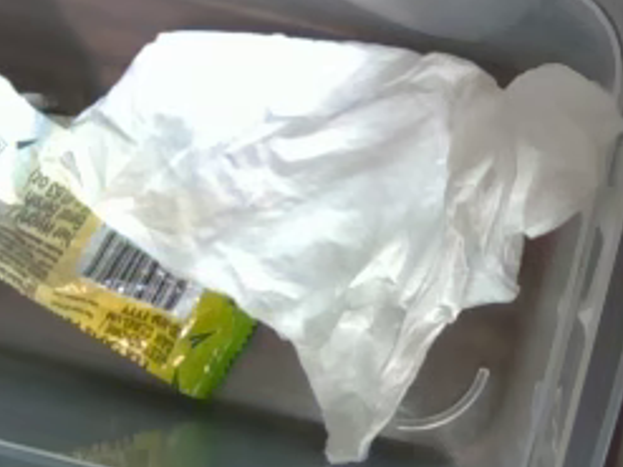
Prompt: Compute the depth of the surface at [253, 402] in camera coordinates.
[1] 23.6 cm
[2] 45.6 cm
[3] 12.3 cm
Response: [1]

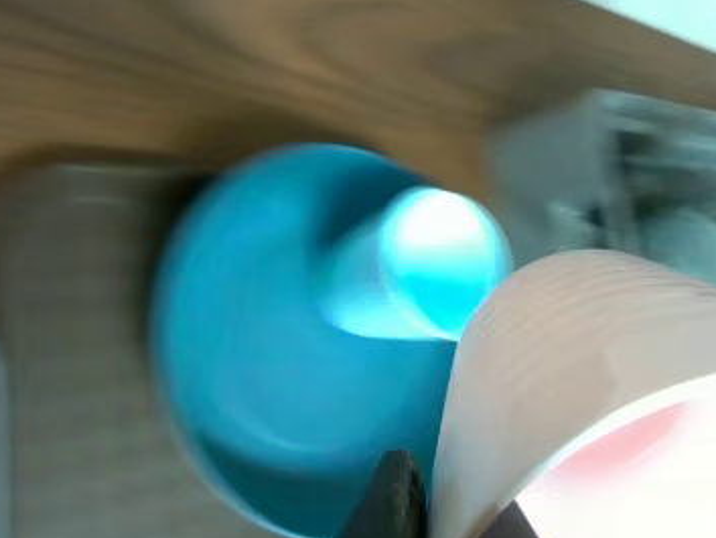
Prompt: Compute the depth of the surface at [175, 277] in camera coordinates.
[1] 46.6 cm
[2] 31.9 cm
[3] 68.2 cm
Response: [2]

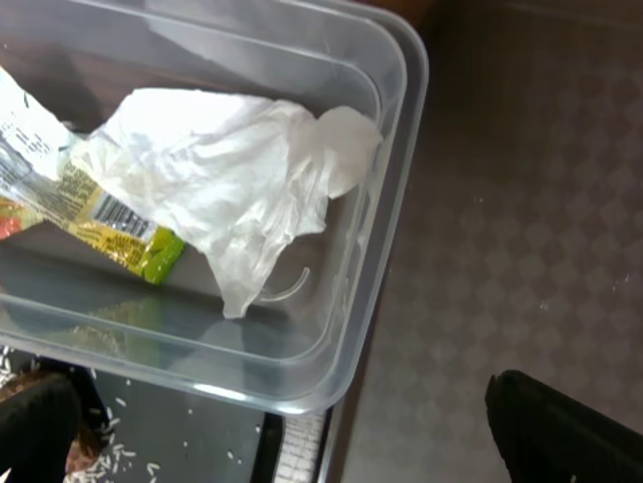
Prompt: Compute the depth of the surface at [26, 22] in camera coordinates.
[1] 11.1 cm
[2] 22.2 cm
Response: [2]

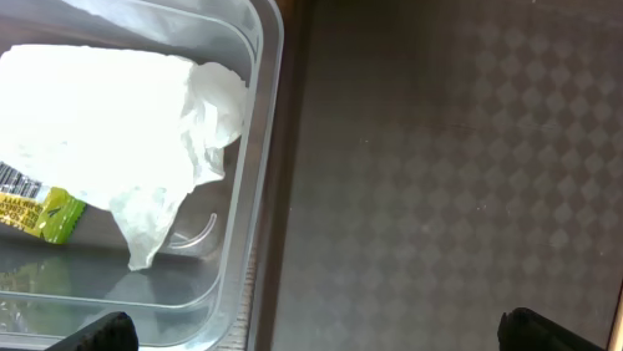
Prompt: Compute the depth of the surface at [611, 233] in camera coordinates.
[1] 50.0 cm
[2] 26.4 cm
[3] 94.8 cm
Response: [2]

